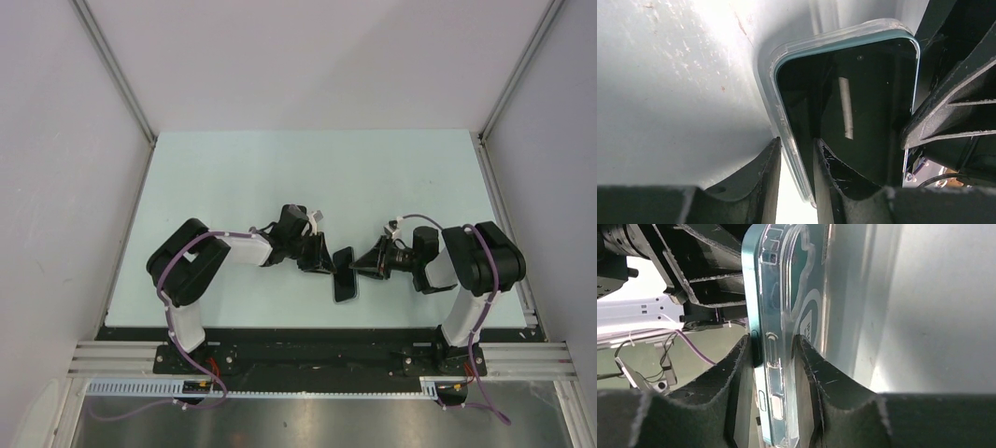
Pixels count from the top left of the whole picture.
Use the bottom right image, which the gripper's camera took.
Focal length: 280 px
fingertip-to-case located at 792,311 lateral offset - Right by 0.3 inches.
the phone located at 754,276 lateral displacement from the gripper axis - Left by 0.3 inches.
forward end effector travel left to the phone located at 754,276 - 0.4 inches.
